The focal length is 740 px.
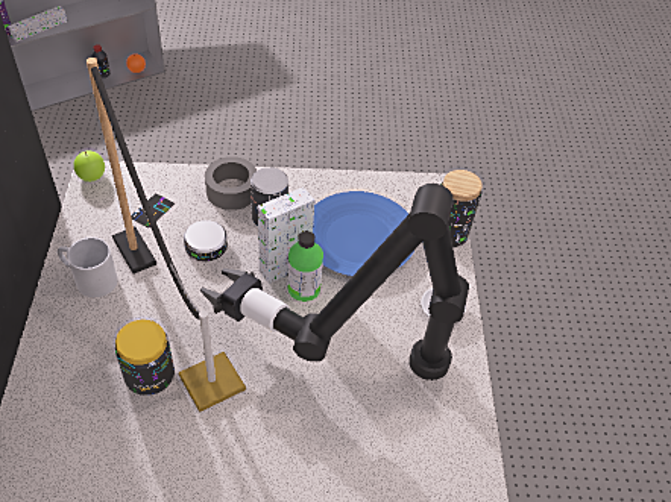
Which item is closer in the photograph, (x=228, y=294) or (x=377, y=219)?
(x=228, y=294)

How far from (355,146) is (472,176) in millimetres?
1371

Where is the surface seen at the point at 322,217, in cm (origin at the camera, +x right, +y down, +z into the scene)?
(-2.7, -6.8, 153.1)

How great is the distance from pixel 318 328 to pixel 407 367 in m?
0.232

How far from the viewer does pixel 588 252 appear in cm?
250.1

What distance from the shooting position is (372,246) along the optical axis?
58.96 inches

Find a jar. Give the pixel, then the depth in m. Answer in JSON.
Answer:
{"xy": [144, 357], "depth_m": 1.168}

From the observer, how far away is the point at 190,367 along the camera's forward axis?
1.272m

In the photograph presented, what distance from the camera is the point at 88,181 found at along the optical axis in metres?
1.555

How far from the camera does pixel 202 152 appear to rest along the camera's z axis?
2.705 metres

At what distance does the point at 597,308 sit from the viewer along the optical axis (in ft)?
7.708

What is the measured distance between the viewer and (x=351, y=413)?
1.253 metres

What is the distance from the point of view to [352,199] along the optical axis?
156.4 cm

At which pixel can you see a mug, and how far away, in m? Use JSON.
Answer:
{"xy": [88, 257], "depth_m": 1.395}

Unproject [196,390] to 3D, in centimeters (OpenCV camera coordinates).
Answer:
(-23.6, 23.7, 124.3)

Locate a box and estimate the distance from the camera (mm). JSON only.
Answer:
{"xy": [283, 231], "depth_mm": 1335}

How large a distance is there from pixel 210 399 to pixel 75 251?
1.284ft

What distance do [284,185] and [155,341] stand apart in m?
0.422
